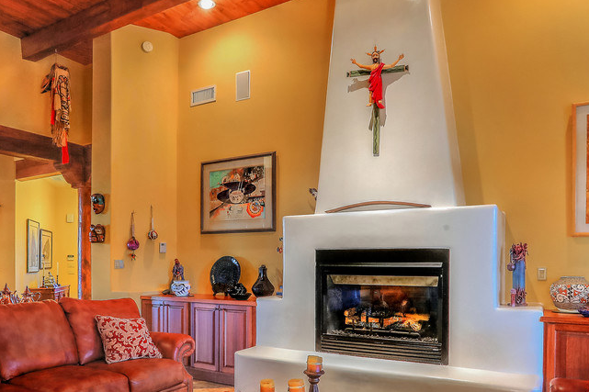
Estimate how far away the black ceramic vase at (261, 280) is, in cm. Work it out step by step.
Edge pixels: (262, 264), (262, 296)
Physical span ≈ 33.4 cm
Apparent span = 296 − 264 = 32 px
Focal length ≈ 490 px
Depth = focal length × physical span ÷ apparent span = 490 × 33.4 ÷ 32 = 511.4 cm
